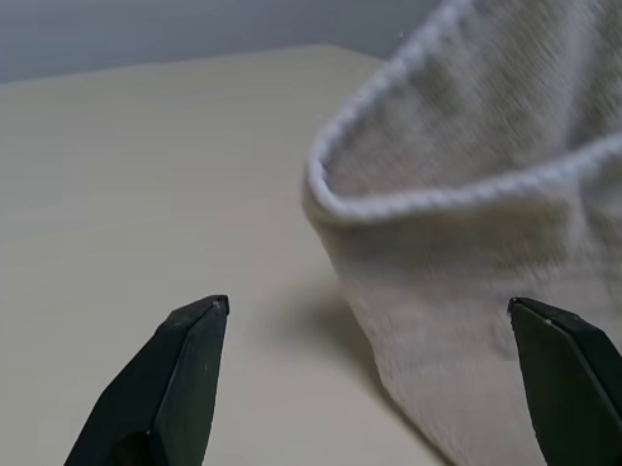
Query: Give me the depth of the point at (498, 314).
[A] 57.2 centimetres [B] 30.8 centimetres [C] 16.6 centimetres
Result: B
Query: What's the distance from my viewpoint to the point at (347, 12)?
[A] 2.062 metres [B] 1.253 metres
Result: B
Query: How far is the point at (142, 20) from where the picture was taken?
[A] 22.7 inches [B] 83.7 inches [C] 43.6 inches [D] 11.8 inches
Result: C
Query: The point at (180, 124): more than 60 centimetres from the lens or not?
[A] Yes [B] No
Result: A
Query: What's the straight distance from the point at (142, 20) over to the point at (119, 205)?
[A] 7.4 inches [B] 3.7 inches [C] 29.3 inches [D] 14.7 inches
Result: C
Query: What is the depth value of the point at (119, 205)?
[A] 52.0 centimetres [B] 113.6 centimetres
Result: A
